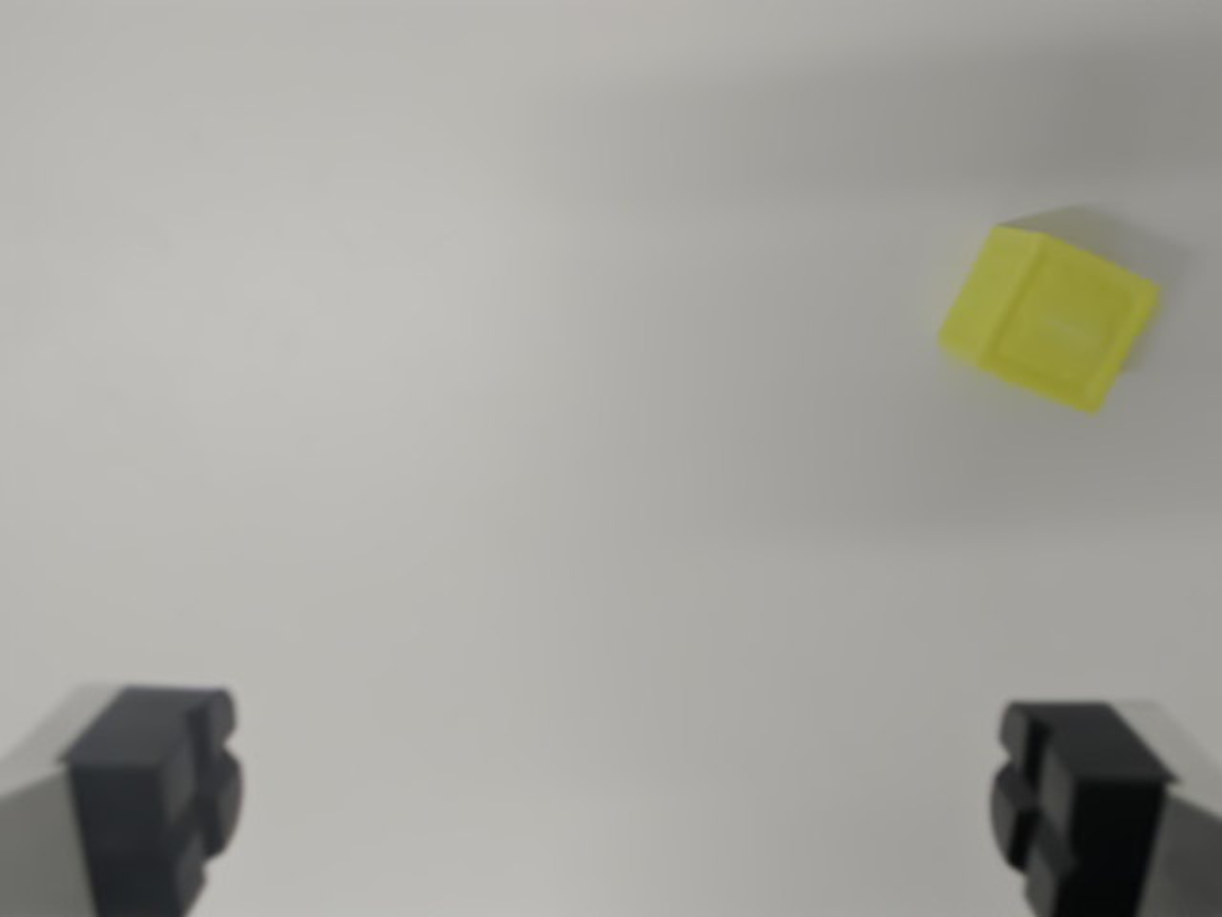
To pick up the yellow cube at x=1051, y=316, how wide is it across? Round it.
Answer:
Looks like 3 inches.
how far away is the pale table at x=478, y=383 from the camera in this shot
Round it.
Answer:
The camera is 17 inches from the pale table at x=478, y=383.
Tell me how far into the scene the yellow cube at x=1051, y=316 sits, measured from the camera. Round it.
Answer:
Looks like 15 inches.
